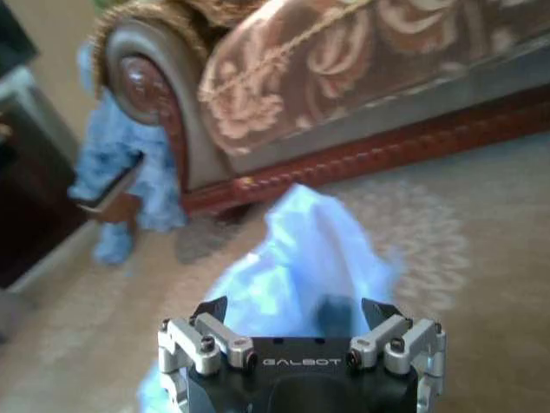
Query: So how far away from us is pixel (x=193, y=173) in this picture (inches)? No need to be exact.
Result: approximately 39 in
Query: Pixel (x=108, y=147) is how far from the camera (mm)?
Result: approximately 1357 mm
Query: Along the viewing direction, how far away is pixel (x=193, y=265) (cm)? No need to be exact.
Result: approximately 106 cm
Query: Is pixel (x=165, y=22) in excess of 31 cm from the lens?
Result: yes
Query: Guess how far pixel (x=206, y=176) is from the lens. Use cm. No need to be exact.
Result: approximately 97 cm
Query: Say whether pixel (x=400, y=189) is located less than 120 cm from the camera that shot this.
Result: yes
